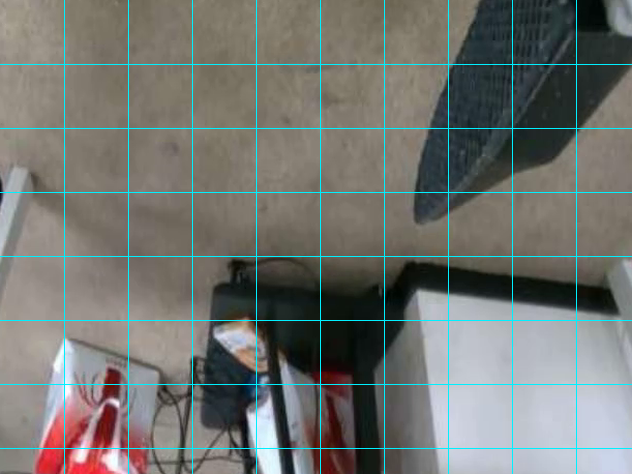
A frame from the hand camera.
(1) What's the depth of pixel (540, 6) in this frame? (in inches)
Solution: 3.0 inches.
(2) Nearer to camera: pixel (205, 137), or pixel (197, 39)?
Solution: Pixel (197, 39).
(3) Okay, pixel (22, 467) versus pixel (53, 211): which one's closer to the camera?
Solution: Pixel (53, 211).
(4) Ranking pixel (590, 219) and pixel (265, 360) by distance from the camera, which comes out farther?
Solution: Pixel (265, 360).
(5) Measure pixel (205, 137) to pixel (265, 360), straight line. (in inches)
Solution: 19.4 inches.
